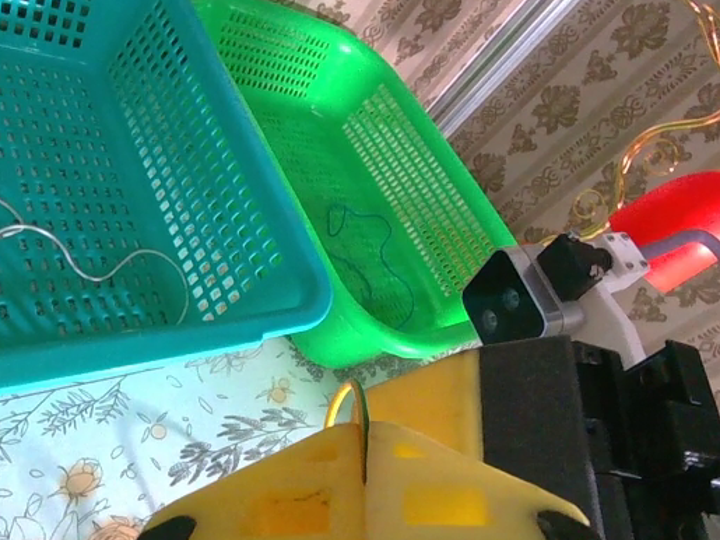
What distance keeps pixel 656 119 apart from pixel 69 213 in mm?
647

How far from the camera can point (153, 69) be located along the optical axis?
416mm

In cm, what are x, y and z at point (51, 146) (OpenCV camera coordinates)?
(-22.0, -8.8, 38.1)

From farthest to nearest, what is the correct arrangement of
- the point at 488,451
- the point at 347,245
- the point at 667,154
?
1. the point at 667,154
2. the point at 347,245
3. the point at 488,451

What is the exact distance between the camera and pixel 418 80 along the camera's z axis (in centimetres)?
77.4

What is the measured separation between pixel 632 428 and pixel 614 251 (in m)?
0.087

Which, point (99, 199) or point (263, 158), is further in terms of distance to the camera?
point (99, 199)

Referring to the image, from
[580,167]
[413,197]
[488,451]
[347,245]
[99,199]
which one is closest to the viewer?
[488,451]

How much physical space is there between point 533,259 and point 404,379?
9.6 cm

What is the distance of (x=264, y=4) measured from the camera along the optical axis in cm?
50.8

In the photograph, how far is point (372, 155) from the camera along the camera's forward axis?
613 millimetres

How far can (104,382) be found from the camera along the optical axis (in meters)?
0.313

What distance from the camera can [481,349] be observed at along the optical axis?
0.155 m

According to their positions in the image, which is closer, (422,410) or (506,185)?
(422,410)

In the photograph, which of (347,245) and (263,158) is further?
(347,245)

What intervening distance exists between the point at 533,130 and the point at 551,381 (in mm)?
681

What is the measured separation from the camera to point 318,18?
1.835ft

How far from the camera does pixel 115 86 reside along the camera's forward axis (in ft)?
1.439

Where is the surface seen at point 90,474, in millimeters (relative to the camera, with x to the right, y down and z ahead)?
(-140, 106, 282)

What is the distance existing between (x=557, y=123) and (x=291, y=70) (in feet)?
1.250

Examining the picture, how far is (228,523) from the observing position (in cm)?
6.4

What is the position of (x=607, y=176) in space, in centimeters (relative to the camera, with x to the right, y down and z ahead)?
(31.9, -12.0, 69.8)

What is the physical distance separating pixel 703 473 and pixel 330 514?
0.421ft
